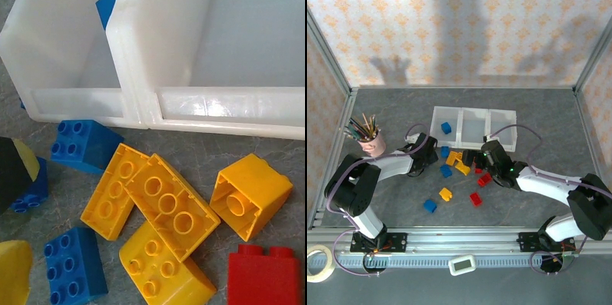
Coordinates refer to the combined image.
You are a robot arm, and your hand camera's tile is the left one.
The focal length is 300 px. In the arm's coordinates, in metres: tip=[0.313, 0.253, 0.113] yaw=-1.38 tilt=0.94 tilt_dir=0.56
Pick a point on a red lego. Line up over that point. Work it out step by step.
Red lego: at (264, 287)
Spot straight below the gripper: (242, 260)
Error right in the picture ≈ 0.010 m
Error up in the picture ≈ -0.012 m
Picture right, in the arm's axes = (cos(yaw), sin(yaw)) = (cos(-1.38), sin(-1.38)) = (0.190, -0.982)
Picture up, in the arm's axes = (-sin(yaw), cos(yaw)) = (0.982, 0.190)
Move = error right × picture right + error up × picture up = 0.010 × (0.190, -0.982) + (-0.012) × (0.982, 0.190) = (-0.010, -0.012) m
Goal = tip + move = (0.313, 0.253) + (-0.010, -0.012) = (0.303, 0.241) m
Length of the move = √((-0.010)² + (-0.012)²) = 0.016 m
Lined up before moving (within 0.02 m)? 0.016 < 0.02, so yes
